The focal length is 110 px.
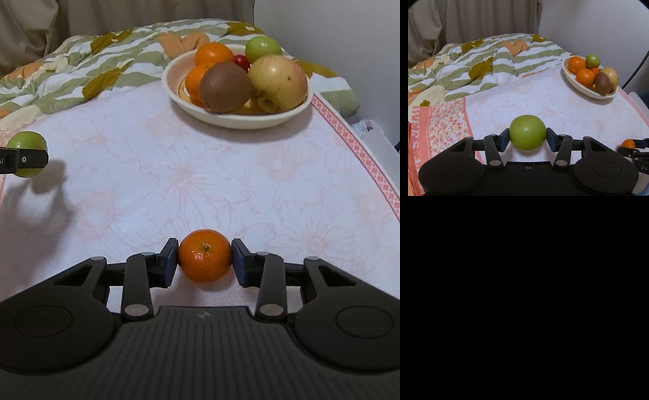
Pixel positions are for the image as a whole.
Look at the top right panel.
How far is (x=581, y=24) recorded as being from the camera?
0.709 metres

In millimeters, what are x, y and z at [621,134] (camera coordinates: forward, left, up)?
(209, -242, -76)

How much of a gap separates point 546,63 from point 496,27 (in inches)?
35.83

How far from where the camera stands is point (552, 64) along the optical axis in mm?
623

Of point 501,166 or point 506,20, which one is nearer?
point 501,166

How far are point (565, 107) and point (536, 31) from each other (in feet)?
4.404

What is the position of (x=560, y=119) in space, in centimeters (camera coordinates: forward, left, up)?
(22.9, -6.6, -3.0)

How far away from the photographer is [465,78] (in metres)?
0.540

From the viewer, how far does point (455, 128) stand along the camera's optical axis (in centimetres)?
19.3

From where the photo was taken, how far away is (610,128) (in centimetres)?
21.9

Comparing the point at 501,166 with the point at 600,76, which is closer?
the point at 501,166

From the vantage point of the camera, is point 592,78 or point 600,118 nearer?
point 600,118

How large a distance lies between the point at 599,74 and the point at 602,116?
0.107 meters

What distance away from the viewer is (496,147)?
0.275 feet

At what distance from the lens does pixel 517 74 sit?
60.8 cm

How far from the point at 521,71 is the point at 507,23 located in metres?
0.926

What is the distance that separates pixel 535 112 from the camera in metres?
0.234
